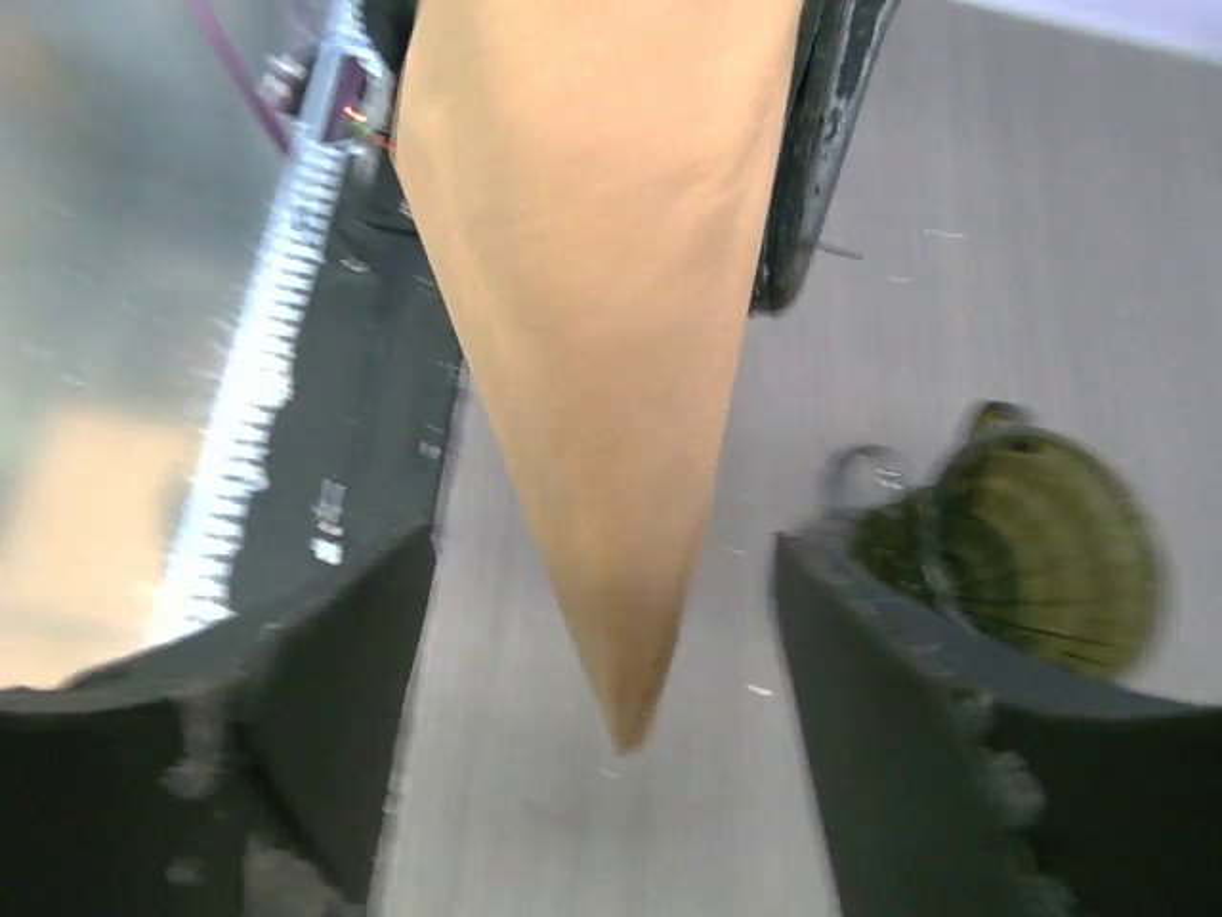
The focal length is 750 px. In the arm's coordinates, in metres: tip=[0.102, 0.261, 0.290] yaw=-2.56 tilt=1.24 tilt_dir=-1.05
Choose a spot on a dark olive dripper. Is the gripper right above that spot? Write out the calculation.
Dark olive dripper: at (1028, 543)
Going straight down, the gripper lands at: (599, 547)
Offset right in the image ~ 0.219 m
Offset up in the image ~ 0.046 m
Image right, in the arm's axes = (cos(yaw), sin(yaw)) = (cos(-2.56), sin(-2.56)) = (-0.836, -0.549)
Image up, in the arm's axes = (-sin(yaw), cos(yaw)) = (0.549, -0.836)
Move = offset right * image right + offset up * image up = 0.219 * (-0.836, -0.549) + 0.046 * (0.549, -0.836) = (-0.158, -0.159) m
New position = tip + move = (0.102, 0.261) + (-0.158, -0.159) = (-0.056, 0.102) m
Length of the move = sqrt((-0.158)**2 + (-0.159)**2) = 0.224 m
Lined up (within 0.02 m)? 0.224 >= 0.02, so no
